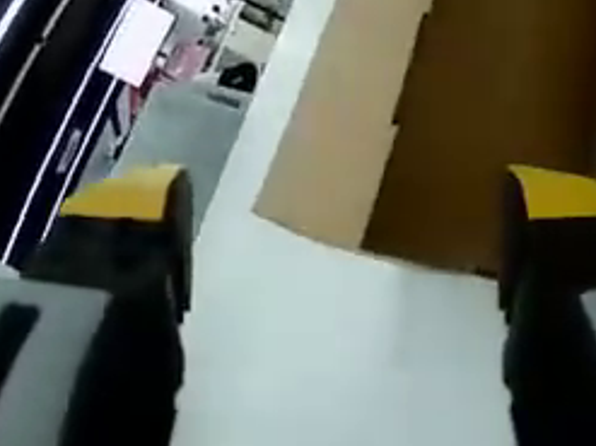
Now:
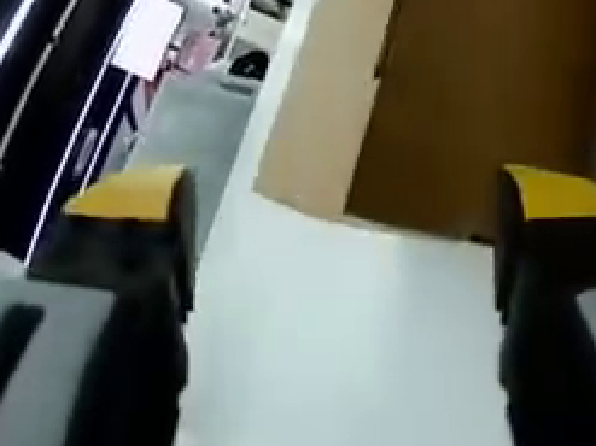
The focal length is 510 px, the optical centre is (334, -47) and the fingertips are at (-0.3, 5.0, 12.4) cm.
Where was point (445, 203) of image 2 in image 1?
[451, 235]
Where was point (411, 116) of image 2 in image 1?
[420, 146]
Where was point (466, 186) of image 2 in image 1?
[472, 216]
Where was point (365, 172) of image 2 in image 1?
[381, 205]
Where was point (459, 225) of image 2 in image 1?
[464, 258]
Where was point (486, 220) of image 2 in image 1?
[490, 254]
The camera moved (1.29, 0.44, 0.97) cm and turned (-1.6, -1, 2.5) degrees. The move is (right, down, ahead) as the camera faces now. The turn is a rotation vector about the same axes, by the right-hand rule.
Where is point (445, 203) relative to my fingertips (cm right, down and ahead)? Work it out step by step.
In image 1: (451, 235)
Lens distortion: too large to triangulate
Depth by eye ≈ 13.4 cm
Right of the camera ≈ 3.2 cm
Down from the camera ≈ 7.3 cm
Offset = (right, down, depth) - fingertips = (3.2, 7.3, 13.4) - (-0.3, 5.0, 12.4) = (3.5, 2.3, 1.0) cm
Is that point where the fingertips would close? no
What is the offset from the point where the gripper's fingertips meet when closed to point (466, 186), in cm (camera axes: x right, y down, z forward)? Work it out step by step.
In image 1: (472, 216)
Lens distortion: too large to triangulate
Depth by eye ≈ 13.8 cm
Right of the camera ≈ 4.0 cm
Down from the camera ≈ 7.0 cm
Offset = (right, down, depth) - fingertips = (4.0, 7.0, 13.8) - (-0.3, 5.0, 12.4) = (4.3, 2.0, 1.4) cm
Is that point where the fingertips would close? no
